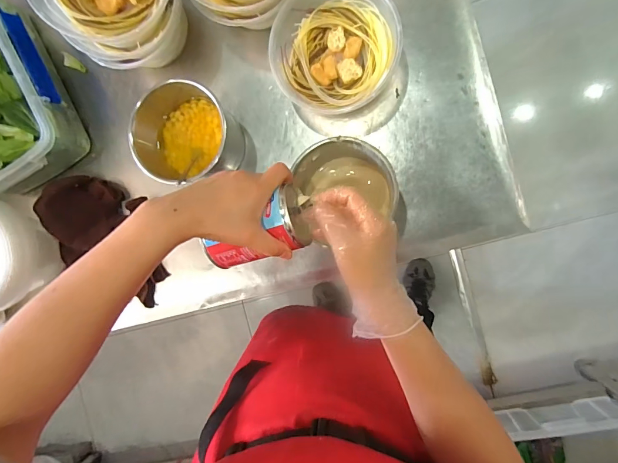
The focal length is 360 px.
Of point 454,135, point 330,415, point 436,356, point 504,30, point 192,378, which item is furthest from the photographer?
point 192,378

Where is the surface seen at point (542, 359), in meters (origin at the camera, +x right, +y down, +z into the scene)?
(0.822, 0.451, 1.231)

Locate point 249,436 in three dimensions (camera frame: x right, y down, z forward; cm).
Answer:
(-6.4, 22.4, 39.3)

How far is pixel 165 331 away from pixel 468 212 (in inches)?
54.20

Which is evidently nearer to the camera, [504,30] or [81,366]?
[81,366]

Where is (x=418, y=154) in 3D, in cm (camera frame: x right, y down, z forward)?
(15.6, -10.9, 50.8)

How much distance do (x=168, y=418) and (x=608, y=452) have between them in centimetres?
157.4

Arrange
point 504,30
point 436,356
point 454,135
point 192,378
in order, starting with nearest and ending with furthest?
point 436,356
point 454,135
point 504,30
point 192,378

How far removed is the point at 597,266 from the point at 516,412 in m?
0.596

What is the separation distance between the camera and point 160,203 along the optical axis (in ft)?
1.049

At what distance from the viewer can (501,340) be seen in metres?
1.247

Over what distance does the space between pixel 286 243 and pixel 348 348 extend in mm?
210

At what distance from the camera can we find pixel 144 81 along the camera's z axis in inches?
23.52

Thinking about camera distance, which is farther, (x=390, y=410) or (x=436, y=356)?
(x=390, y=410)

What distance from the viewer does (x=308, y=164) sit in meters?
0.457

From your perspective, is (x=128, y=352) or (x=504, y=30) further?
(x=128, y=352)

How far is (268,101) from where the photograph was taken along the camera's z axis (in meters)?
0.560

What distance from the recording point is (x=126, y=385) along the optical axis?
1.565 meters

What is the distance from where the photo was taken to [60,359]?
282 mm

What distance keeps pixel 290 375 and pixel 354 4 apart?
0.493 m

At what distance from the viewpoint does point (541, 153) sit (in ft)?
3.839

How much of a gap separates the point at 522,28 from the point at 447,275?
2.783 feet

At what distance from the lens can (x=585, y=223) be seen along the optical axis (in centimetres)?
121.0
